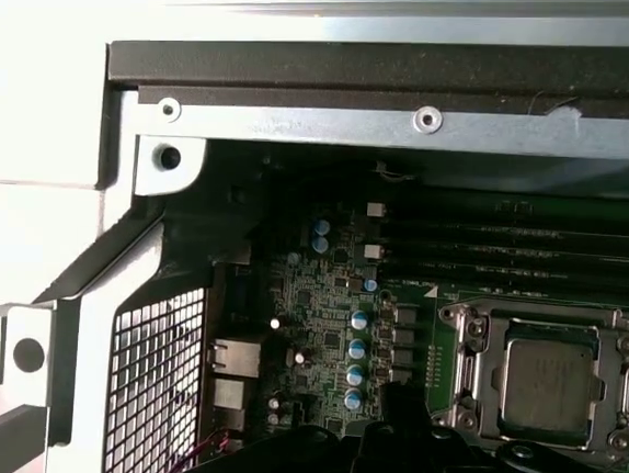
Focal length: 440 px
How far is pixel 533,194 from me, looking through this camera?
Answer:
Around 0.214 m.
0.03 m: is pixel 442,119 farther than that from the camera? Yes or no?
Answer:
Yes.
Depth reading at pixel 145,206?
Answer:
Around 0.094 m.
